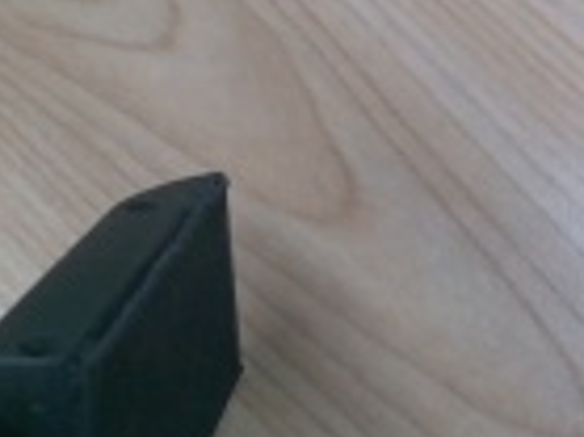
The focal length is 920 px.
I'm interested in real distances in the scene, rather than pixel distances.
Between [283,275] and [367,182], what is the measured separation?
16 mm

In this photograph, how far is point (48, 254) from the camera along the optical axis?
0.12 metres

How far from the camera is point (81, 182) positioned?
0.12 meters

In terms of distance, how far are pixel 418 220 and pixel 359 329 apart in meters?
0.02

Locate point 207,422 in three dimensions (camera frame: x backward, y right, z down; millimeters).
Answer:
(-89, -7, 19)

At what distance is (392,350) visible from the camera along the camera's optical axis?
106 mm

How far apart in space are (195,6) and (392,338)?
0.183ft

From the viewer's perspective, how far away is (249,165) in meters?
0.12

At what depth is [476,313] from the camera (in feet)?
0.35

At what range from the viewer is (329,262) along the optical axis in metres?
0.11

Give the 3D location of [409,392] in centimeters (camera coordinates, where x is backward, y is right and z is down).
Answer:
(-10.3, 1.4, 2.0)

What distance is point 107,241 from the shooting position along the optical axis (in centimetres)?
7.8

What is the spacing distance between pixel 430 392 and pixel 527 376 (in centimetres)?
1.1

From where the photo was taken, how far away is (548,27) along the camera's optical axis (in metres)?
0.12

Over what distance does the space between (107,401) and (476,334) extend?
0.05 m

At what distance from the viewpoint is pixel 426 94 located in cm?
12.0

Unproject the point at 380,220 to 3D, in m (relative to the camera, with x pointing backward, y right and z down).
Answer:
(-0.113, 0.011, 0.000)
